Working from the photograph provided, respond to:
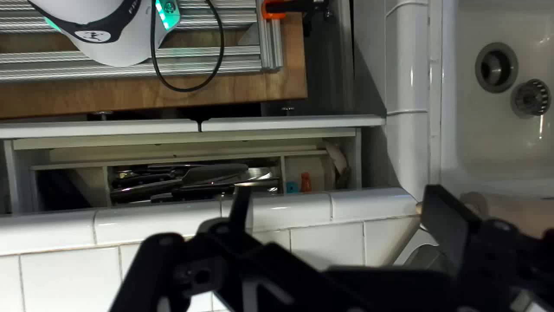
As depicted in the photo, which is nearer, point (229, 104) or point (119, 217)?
point (119, 217)

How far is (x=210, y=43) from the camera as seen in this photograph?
507mm

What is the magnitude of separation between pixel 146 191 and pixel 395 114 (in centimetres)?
41.6

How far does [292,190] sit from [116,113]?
329mm

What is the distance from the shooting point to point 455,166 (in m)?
0.480

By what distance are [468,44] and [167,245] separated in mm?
561

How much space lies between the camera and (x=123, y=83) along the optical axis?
1.638 feet

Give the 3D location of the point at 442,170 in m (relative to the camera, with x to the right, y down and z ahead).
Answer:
(0.246, 0.019, 0.476)

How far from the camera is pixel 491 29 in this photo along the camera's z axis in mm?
510

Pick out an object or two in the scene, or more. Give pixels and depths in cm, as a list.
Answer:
- counter (69, 277): 39.1 cm
- open drawer (294, 125): 49.2 cm

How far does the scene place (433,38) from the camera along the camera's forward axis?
45.4 centimetres

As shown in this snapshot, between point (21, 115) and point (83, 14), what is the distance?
0.235 m

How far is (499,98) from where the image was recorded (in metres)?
0.522

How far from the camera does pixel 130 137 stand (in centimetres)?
48.2

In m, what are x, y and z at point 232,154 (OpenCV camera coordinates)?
(-0.080, -0.005, 0.553)

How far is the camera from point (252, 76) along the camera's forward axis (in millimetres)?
522

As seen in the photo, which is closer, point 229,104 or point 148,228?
point 148,228
